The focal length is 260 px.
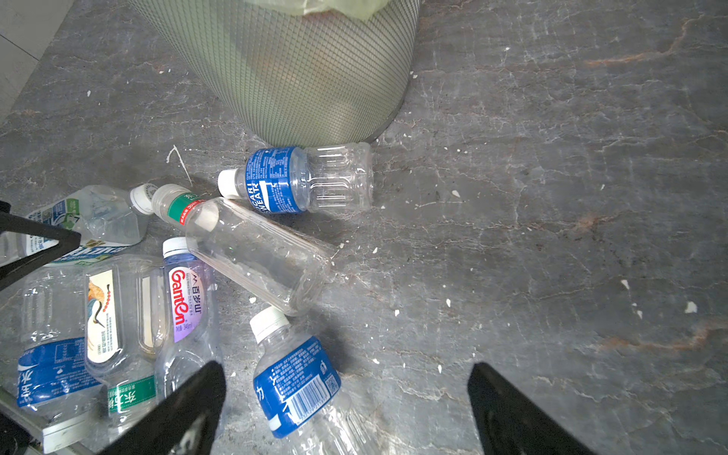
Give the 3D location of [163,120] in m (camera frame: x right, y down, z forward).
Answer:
(-0.261, -0.143, 0.361)

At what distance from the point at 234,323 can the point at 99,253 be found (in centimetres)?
18.2

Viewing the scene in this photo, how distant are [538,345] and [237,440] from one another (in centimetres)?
29.8

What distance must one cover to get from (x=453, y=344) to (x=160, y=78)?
511 mm

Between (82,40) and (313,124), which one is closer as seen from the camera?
(313,124)

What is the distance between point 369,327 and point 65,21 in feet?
2.339

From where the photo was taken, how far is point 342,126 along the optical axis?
25.8 cm

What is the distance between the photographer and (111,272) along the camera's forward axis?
0.248m

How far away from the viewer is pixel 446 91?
0.972ft

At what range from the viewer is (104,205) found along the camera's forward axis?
10.83 inches

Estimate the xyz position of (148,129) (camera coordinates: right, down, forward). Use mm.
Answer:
(-283, -130, 362)

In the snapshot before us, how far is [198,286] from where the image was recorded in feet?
0.840

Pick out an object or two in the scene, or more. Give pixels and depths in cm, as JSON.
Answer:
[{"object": "Pocari Sweat bottle", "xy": [300, 179], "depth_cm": 23.7}, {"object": "blue-labelled bottle", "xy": [300, 389], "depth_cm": 19.6}]

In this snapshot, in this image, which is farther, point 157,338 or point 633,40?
point 633,40

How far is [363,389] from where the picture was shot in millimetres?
243

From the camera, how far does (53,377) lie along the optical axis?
0.239 m

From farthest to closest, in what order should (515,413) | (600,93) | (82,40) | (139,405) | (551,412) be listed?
(82,40), (600,93), (139,405), (551,412), (515,413)

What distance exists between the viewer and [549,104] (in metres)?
0.272
